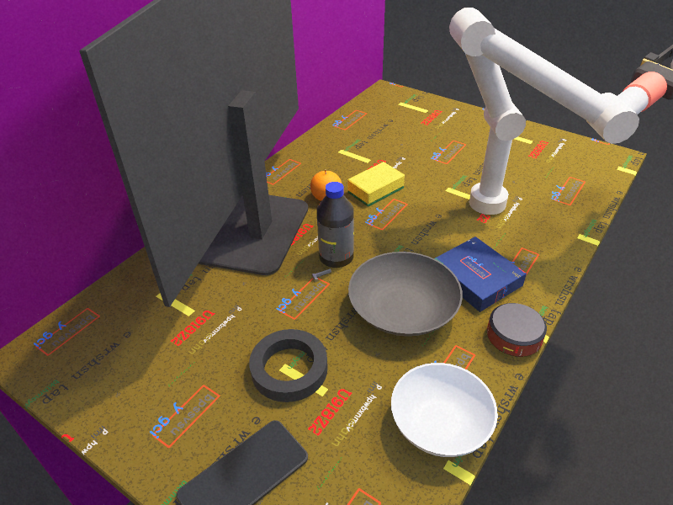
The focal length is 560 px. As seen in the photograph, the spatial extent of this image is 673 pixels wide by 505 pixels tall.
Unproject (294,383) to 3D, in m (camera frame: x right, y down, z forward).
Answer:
(-0.059, 0.186, 0.795)

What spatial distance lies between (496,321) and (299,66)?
724 millimetres

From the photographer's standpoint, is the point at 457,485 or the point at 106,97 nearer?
the point at 106,97

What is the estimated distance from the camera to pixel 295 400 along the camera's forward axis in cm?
80.0

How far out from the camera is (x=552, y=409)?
1489 mm

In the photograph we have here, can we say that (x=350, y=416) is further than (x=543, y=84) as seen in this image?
No

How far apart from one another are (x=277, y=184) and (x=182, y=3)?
0.525m

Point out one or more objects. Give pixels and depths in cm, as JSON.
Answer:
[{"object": "box", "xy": [482, 273], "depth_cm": 94.3}, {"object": "phone", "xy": [247, 470], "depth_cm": 71.8}, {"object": "bowl", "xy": [444, 409], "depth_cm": 78.2}]

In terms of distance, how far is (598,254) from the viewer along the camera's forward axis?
6.336 ft

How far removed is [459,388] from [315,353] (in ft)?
0.699

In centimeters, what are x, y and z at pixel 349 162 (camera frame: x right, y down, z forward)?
(2.9, -20.1, 125.5)

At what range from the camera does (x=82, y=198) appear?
0.905m

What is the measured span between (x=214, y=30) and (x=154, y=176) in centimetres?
24.5

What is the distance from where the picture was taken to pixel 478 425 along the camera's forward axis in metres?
0.754

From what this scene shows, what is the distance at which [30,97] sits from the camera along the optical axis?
773mm

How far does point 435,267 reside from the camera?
37.39 inches

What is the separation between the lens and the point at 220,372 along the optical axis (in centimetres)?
84.1
